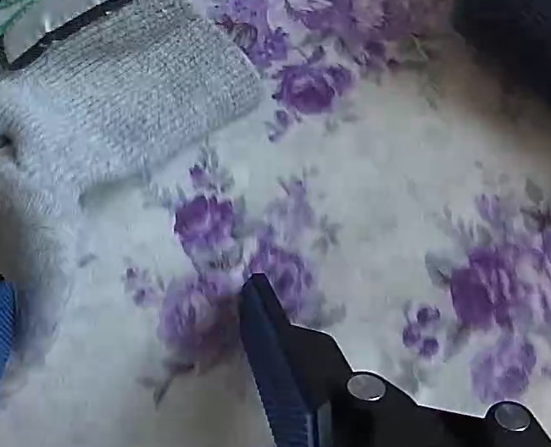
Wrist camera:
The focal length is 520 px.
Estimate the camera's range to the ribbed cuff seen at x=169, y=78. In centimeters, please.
Roughly 14.3 cm from the viewpoint.
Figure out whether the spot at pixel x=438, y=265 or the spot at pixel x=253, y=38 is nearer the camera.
The closer one is the spot at pixel x=438, y=265.
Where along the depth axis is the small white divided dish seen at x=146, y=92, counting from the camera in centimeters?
The camera can't see the small white divided dish from here.
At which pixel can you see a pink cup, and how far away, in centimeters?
I don't see any pink cup in this image.
